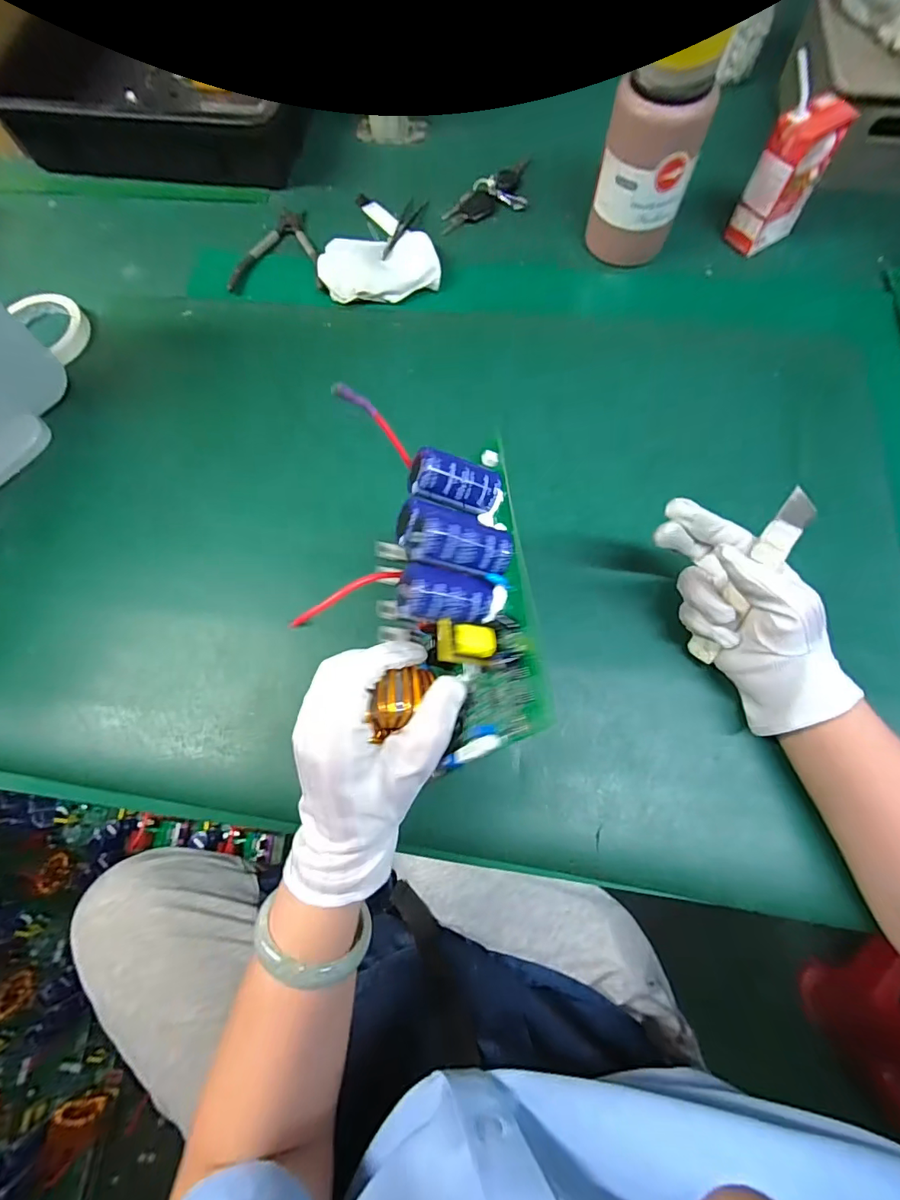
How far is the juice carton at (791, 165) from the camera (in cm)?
46.6
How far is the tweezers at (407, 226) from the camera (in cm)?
55.0
